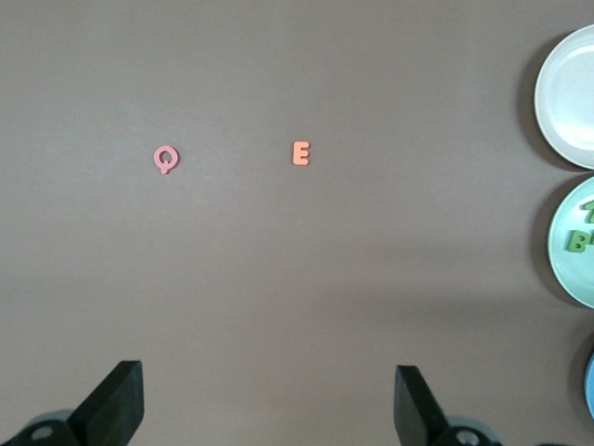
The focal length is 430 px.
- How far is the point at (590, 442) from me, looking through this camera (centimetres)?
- ~63.2 cm
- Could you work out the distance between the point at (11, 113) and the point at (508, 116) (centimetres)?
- ~70.2 cm
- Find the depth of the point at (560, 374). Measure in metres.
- ~0.627 m
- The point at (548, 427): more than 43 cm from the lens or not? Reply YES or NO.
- YES
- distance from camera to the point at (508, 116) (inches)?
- ~23.9 in
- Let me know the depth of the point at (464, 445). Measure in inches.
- ~4.0 in
